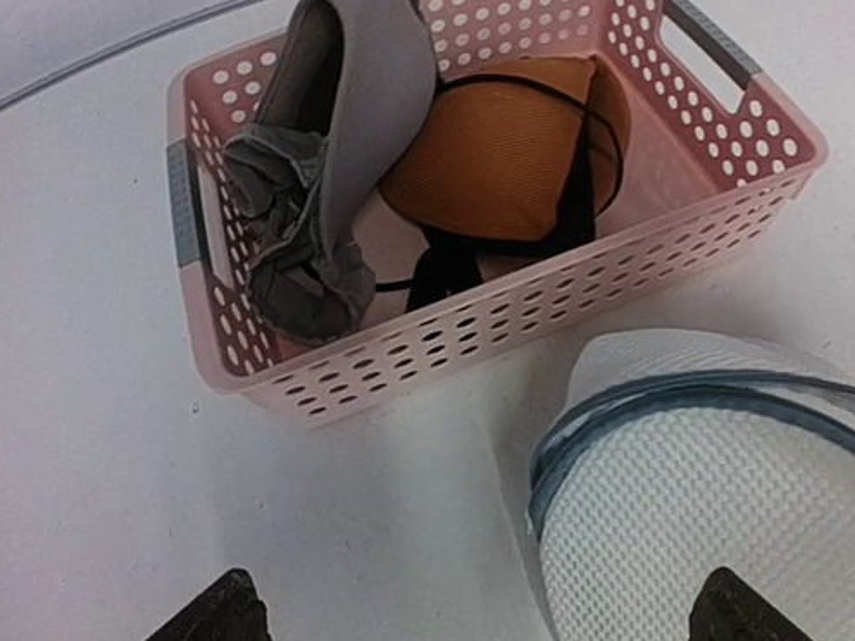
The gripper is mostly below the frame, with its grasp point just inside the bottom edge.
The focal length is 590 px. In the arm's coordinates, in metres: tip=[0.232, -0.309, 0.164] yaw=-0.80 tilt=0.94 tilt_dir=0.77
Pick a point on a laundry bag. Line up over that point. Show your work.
Laundry bag: pixel (759, 505)
Spot straight below the gripper: (480, 603)
Gap right in the image ≈ 0.090 m
Gap up in the image ≈ 0.025 m
Image right, in the arm's axes = (cos(yaw), sin(yaw)) = (cos(-0.80), sin(-0.80)) = (0.697, -0.717)
Image up, in the arm's axes = (-sin(yaw), cos(yaw)) = (0.717, 0.697)
Move = gap right × image right + gap up × image up = 0.090 × (0.697, -0.717) + 0.025 × (0.717, 0.697) = (0.081, -0.047) m
New position = tip + move = (0.232, -0.309) + (0.081, -0.047) = (0.313, -0.356) m
Distance to move = √(0.081² + (-0.047)²) = 0.094 m
Lined up before the move (within 0.02 m)? 0.094 ≥ 0.02, so no
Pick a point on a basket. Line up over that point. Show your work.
Basket: pixel (519, 316)
Spot straight below the gripper: (480, 603)
Gap right in the image ≈ 0.016 m
Gap up in the image ≈ 0.118 m
Image right, in the arm's axes = (cos(yaw), sin(yaw)) = (cos(-0.80), sin(-0.80)) = (0.697, -0.717)
Image up, in the arm's axes = (-sin(yaw), cos(yaw)) = (0.717, 0.697)
Move = gap right × image right + gap up × image up = 0.016 × (0.697, -0.717) + 0.118 × (0.717, 0.697) = (0.096, 0.071) m
New position = tip + move = (0.232, -0.309) + (0.096, 0.071) = (0.328, -0.238) m
Distance to move = √(0.096² + 0.071²) = 0.119 m
Lined up before the move (within 0.02 m)? 0.119 ≥ 0.02, so no
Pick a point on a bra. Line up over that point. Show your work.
Bra: pixel (500, 161)
Spot straight below the gripper: (480, 603)
Gap right in the image ≈ 0.008 m
Gap up in the image ≈ 0.195 m
Image right, in the arm's axes = (cos(yaw), sin(yaw)) = (cos(-0.80), sin(-0.80)) = (0.697, -0.717)
Image up, in the arm's axes = (-sin(yaw), cos(yaw)) = (0.717, 0.697)
Move = gap right × image right + gap up × image up = 0.008 × (0.697, -0.717) + 0.195 × (0.717, 0.697) = (0.145, 0.130) m
New position = tip + move = (0.232, -0.309) + (0.145, 0.130) = (0.377, -0.179) m
Distance to move = √(0.145² + 0.130²) = 0.195 m
Lined up before the move (within 0.02 m)? 0.195 ≥ 0.02, so no
